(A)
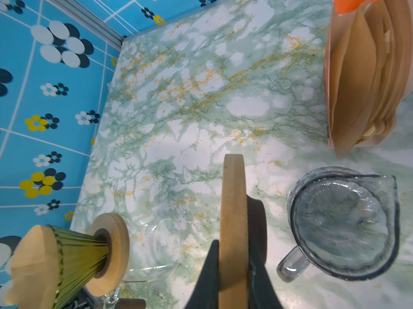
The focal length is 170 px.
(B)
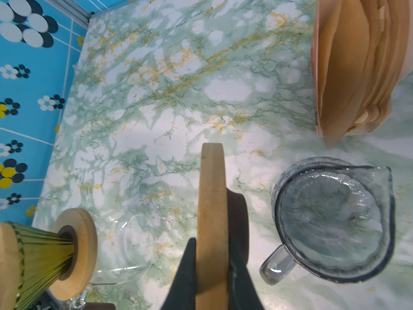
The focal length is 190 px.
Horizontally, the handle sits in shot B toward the right.
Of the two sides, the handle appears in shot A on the right.
